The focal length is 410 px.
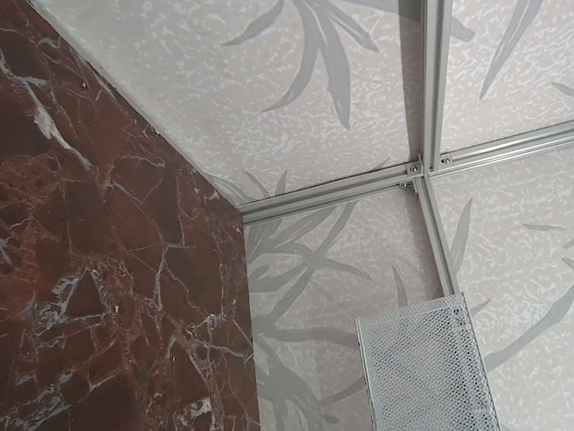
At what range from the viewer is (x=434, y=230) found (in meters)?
0.722

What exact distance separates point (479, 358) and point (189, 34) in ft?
1.851

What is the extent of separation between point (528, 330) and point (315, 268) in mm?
405

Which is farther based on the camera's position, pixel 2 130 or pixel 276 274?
pixel 276 274

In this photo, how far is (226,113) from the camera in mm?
635

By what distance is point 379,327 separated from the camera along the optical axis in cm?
65.7

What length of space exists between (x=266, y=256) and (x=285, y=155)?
20.6cm

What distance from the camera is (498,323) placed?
656 millimetres

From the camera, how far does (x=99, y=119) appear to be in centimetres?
47.8

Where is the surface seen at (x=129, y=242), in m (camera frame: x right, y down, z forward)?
(-0.162, 0.029, 0.471)

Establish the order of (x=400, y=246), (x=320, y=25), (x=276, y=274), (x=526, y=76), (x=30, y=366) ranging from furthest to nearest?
(x=276, y=274)
(x=400, y=246)
(x=526, y=76)
(x=320, y=25)
(x=30, y=366)

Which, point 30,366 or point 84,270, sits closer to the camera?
point 30,366

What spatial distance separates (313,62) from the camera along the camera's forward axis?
56.4 cm

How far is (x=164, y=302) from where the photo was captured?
0.505 m

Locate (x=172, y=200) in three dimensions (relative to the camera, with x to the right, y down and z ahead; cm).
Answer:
(-14.5, -1.5, 57.9)

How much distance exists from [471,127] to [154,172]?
0.533 metres

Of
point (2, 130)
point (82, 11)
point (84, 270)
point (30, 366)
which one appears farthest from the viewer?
point (82, 11)

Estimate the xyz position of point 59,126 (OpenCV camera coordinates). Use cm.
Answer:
(-20.1, -7.3, 42.0)

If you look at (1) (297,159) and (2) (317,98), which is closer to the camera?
(2) (317,98)

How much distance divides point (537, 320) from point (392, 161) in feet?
1.259

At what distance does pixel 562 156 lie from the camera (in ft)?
2.370

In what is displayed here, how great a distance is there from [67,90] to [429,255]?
1.933 ft

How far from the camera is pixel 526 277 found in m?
0.669
